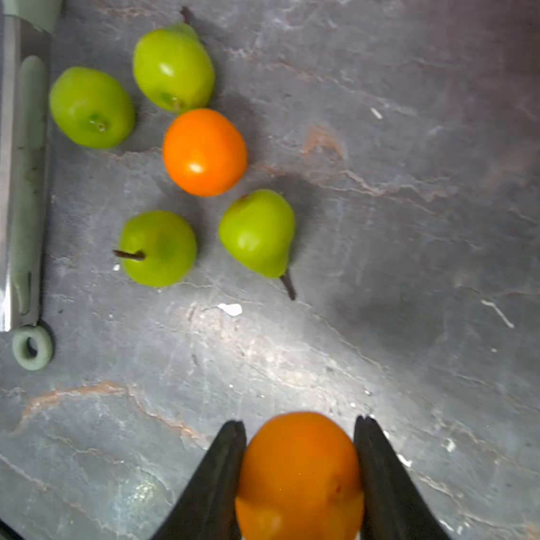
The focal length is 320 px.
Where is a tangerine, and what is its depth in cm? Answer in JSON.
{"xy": [300, 499], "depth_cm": 7.1}
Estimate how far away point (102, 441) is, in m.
0.176
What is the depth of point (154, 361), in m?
0.165
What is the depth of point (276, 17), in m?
0.139
